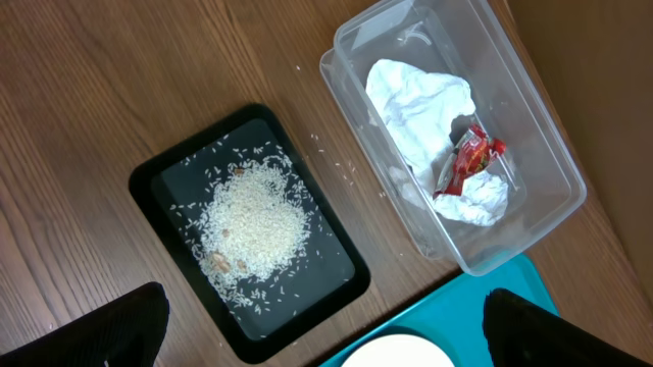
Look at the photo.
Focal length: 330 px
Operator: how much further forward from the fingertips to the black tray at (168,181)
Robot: The remaining forward travel before the fingers are even with the black tray at (168,181) is 11.7 inches.
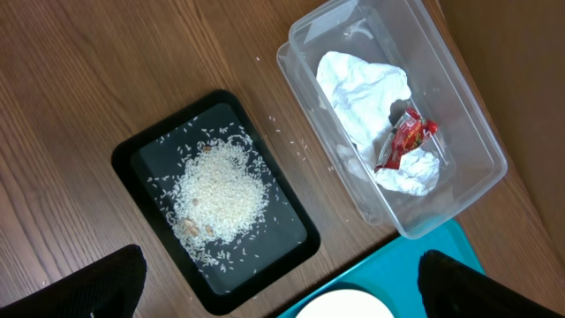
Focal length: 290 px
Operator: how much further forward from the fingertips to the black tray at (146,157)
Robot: The remaining forward travel before the fingers are even with the black tray at (146,157) is 11.7 inches.
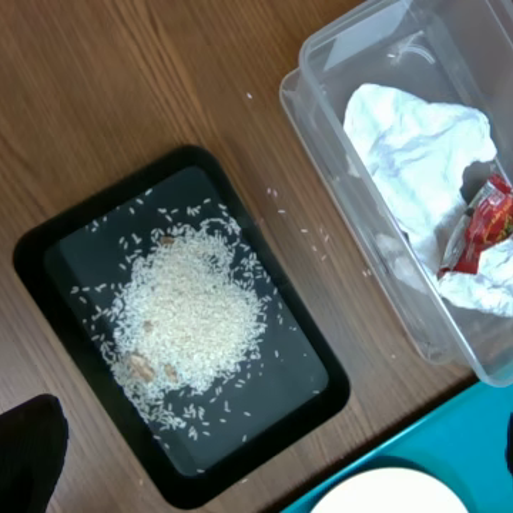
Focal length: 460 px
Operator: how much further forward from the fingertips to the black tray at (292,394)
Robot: The remaining forward travel before the fingers are even with the black tray at (292,394) is 10.6 inches.
